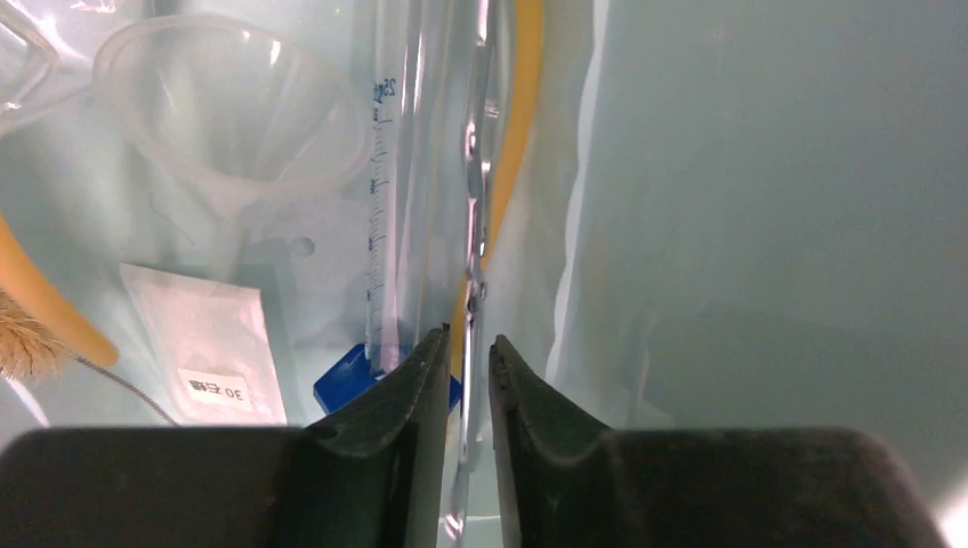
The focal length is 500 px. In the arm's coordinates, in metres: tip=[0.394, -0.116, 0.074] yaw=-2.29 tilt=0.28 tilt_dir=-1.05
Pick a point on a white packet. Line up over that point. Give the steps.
White packet: at (210, 360)
Going straight down, the gripper lands at: (457, 256)
Offset right in the picture ≈ -0.099 m
Offset up in the picture ≈ -0.039 m
Picture right, in the arm's axes = (cos(yaw), sin(yaw)) = (cos(-2.29), sin(-2.29)) = (-0.659, -0.752)
Picture up, in the arm's axes = (-sin(yaw), cos(yaw)) = (0.752, -0.659)
Move = offset right * picture right + offset up * picture up = -0.099 * (-0.659, -0.752) + (-0.039) * (0.752, -0.659) = (0.036, 0.100) m
Goal = tip + move = (0.394, -0.116) + (0.036, 0.100) = (0.430, -0.016) m
Distance to move = sqrt(0.036^2 + 0.100^2) = 0.106 m
Lined up already (within 0.02 m)? 0.106 >= 0.02, so no
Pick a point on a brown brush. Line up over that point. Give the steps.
Brown brush: at (23, 344)
Going straight down, the gripper lands at: (457, 256)
Offset right in the picture ≈ -0.128 m
Offset up in the picture ≈ 0.004 m
Picture right, in the arm's axes = (cos(yaw), sin(yaw)) = (cos(-2.29), sin(-2.29)) = (-0.659, -0.752)
Picture up, in the arm's axes = (-sin(yaw), cos(yaw)) = (0.752, -0.659)
Move = offset right * picture right + offset up * picture up = -0.128 * (-0.659, -0.752) + 0.004 * (0.752, -0.659) = (0.087, 0.094) m
Goal = tip + move = (0.394, -0.116) + (0.087, 0.094) = (0.481, -0.022) m
Distance to move = sqrt(0.087^2 + 0.094^2) = 0.128 m
Lined up already (within 0.02 m)? 0.128 >= 0.02, so no
